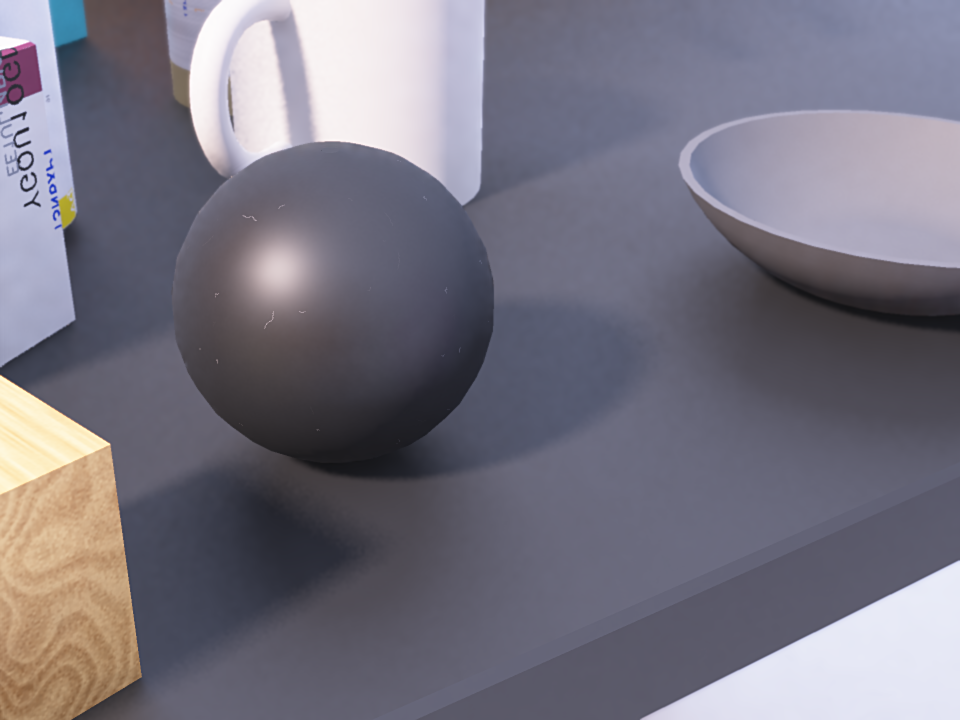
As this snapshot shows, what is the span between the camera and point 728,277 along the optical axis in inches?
14.44

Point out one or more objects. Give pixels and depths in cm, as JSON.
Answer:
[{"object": "mug", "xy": [344, 81], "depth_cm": 37.2}]

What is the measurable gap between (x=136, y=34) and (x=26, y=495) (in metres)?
0.445

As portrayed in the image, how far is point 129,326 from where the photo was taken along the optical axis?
0.332 m

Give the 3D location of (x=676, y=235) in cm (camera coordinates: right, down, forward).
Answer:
(6.0, -3.8, 39.3)

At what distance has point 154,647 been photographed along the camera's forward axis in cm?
22.5

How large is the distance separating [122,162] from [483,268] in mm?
223

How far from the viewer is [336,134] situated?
38.0 centimetres

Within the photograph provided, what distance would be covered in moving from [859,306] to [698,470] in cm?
8.9

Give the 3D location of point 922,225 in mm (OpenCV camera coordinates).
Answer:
(135, -41, 394)

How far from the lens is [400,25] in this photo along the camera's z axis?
0.368 m

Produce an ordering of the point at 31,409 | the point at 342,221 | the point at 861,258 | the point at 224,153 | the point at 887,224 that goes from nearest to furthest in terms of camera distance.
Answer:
the point at 31,409, the point at 342,221, the point at 861,258, the point at 224,153, the point at 887,224

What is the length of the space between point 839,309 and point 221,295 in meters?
0.181

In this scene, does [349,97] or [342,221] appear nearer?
[342,221]

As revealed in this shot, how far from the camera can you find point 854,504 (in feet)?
0.879

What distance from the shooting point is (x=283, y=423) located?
0.815 feet

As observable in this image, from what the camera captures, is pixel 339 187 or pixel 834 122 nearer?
pixel 339 187

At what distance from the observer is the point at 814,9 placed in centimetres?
66.0
